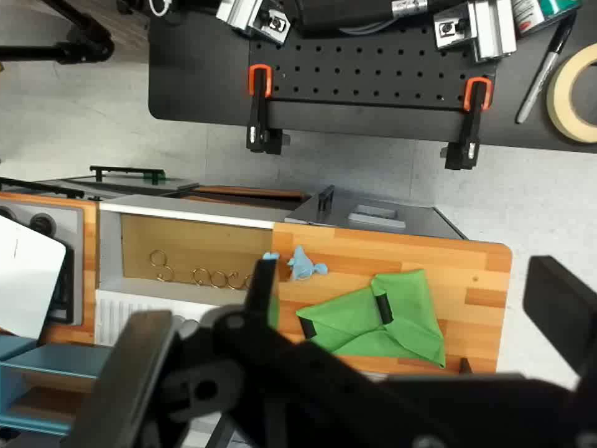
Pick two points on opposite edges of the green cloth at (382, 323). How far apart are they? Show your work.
Physical span ≈ 23.4 cm
Edges: (303, 332), (436, 318)
Span in pixels = sqrt((436 - 303)^2 + (332 - 318)^2) = 134 px
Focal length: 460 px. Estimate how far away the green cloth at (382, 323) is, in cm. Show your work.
Distance = focal length * physical span / span in pixels = 460 * 23.4 / 134 = 80.3 cm
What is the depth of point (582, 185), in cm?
127.9
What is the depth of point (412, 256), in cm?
77.2
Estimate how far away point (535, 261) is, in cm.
15.5
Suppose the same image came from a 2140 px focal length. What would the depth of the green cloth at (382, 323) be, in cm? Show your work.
Distance = focal length * physical span / span in pixels = 2140 * 23.4 / 134 = 373.7 cm
